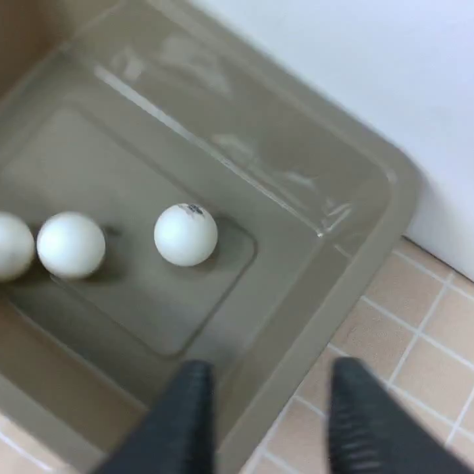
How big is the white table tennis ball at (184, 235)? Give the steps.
Physical span ≈ 3.9 cm
Endpoints: (154, 235), (217, 235)
Span in the image = 217 - 154 = 63 px
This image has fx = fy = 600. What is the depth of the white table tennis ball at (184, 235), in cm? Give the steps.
Distance from the camera = focal length × physical span / span in the image = 600 × 3.9 / 63 = 37.1 cm
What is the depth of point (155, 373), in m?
0.366
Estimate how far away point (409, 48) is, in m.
0.258
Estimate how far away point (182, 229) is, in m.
0.360
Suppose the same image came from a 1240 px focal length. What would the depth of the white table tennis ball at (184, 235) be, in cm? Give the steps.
Distance from the camera = focal length × physical span / span in the image = 1240 × 3.9 / 63 = 76.8 cm
